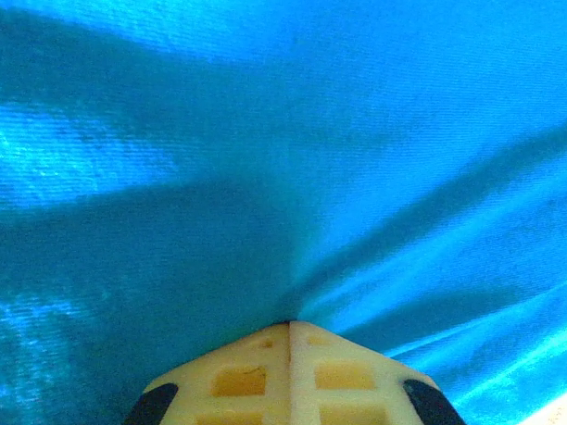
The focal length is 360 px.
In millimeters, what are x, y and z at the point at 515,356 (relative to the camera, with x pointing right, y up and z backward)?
(83, -51, -127)

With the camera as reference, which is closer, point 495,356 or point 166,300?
point 166,300

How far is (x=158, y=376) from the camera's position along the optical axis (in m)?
0.073

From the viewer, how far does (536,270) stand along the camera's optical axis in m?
0.116

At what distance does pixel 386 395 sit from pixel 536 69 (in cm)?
9.2

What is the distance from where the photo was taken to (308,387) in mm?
62

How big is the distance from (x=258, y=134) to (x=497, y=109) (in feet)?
0.219

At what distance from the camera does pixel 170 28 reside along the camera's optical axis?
2.43 inches

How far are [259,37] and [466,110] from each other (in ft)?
0.190

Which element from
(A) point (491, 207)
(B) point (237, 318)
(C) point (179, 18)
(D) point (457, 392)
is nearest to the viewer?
(C) point (179, 18)

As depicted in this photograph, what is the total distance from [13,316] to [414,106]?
93mm

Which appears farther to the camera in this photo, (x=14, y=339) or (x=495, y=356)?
(x=495, y=356)

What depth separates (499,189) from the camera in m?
0.102

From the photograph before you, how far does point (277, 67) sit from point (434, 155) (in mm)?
48

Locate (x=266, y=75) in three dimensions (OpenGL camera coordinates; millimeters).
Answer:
(-3, 27, -70)

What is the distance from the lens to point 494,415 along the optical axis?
0.144m

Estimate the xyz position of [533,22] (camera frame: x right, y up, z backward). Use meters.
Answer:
(0.062, 0.047, -0.089)

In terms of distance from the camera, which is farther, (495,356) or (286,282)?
(495,356)

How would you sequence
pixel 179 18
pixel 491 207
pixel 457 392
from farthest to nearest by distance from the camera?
pixel 457 392
pixel 491 207
pixel 179 18

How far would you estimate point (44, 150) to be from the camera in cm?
5.9

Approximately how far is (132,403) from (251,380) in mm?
28

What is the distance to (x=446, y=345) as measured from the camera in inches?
4.55

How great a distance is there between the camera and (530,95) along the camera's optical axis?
0.097 meters
